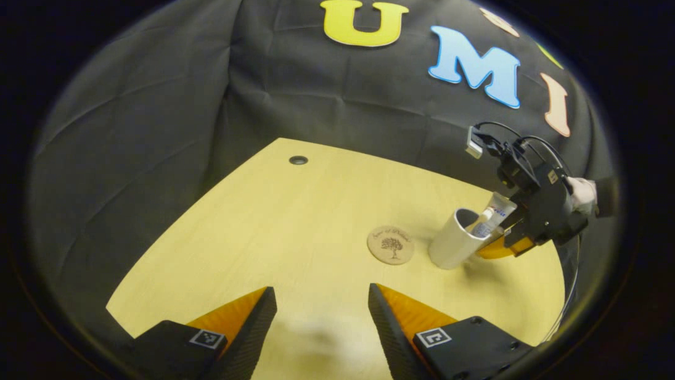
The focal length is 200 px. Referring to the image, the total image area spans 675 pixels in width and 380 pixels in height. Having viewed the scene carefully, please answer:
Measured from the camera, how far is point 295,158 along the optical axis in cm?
64.1

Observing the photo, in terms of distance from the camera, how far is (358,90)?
65.6 centimetres

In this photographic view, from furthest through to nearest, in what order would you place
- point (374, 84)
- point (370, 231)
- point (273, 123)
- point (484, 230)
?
1. point (273, 123)
2. point (374, 84)
3. point (370, 231)
4. point (484, 230)

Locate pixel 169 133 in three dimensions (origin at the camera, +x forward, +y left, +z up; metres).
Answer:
(0.527, 0.639, 0.269)

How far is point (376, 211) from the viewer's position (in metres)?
0.45

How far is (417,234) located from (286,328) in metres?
0.33

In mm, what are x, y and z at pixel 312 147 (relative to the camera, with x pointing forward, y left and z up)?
(733, 92, 187)

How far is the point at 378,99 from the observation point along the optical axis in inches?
26.02

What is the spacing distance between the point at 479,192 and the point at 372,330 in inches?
24.36

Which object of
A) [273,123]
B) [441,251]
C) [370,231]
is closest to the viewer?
[441,251]

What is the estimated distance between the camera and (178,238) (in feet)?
1.00

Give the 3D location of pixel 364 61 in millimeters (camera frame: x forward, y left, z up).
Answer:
(583, -111, 546)

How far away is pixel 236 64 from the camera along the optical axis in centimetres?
64.4

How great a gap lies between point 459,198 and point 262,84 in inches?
35.13

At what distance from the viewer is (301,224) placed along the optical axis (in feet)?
1.30

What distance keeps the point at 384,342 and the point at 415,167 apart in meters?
0.67

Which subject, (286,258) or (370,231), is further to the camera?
(370,231)

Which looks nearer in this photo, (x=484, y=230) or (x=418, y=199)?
(x=484, y=230)

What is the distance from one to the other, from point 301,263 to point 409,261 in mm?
203

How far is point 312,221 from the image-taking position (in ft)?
1.33

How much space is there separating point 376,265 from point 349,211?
162 millimetres

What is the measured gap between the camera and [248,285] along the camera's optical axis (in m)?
0.26
